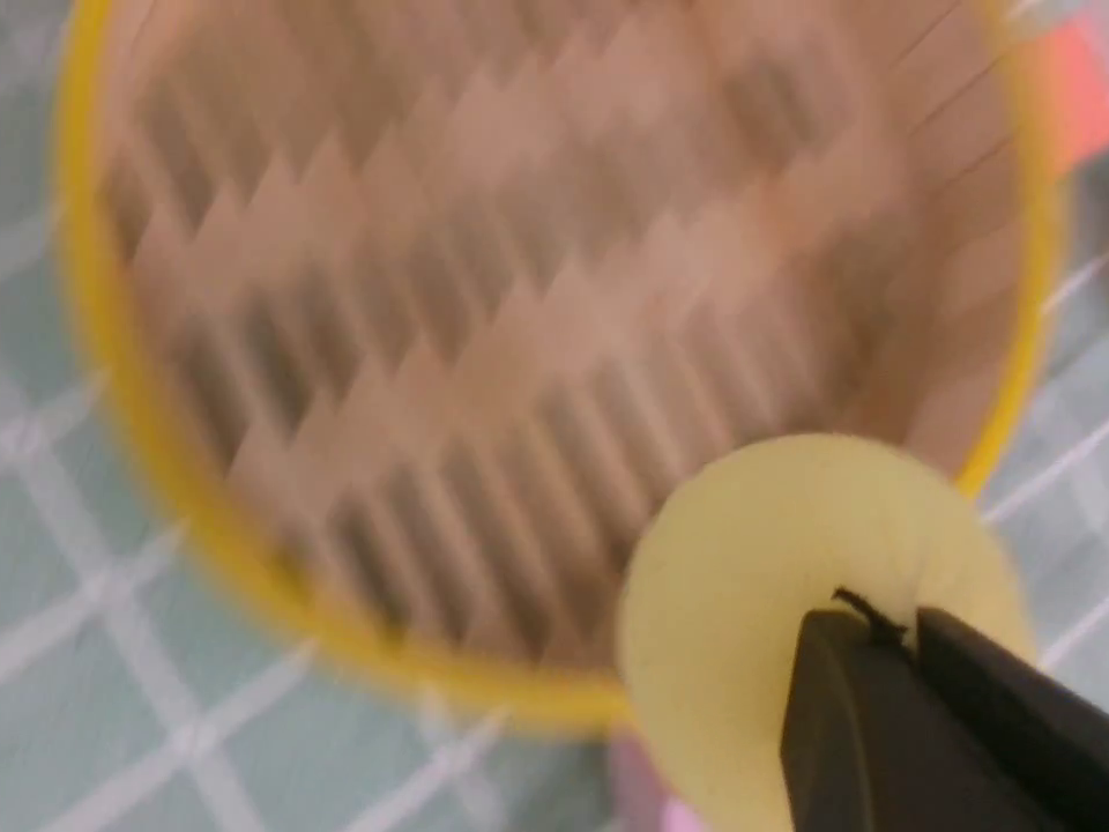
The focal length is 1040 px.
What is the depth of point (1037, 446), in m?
0.308
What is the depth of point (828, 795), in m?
0.094
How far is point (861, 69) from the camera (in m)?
0.286
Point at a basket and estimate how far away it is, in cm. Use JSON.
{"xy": [506, 250], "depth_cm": 25.9}
